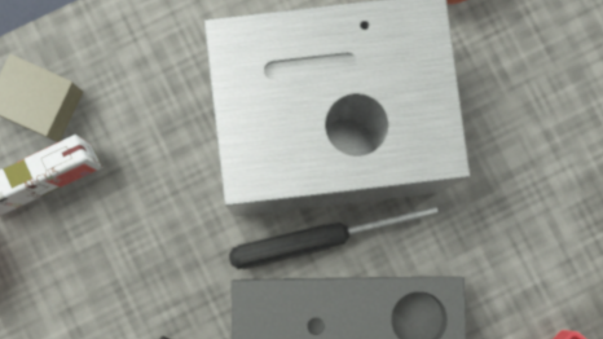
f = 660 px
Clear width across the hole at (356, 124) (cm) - 2.6 cm
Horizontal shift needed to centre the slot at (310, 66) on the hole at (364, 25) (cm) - 2.8 cm
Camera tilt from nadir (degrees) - 9 deg
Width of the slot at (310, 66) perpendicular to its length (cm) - 0.8 cm
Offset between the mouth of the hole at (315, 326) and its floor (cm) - 0.4 cm
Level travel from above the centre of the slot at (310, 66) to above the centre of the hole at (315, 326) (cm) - 10.7 cm
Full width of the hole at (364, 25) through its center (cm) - 0.4 cm
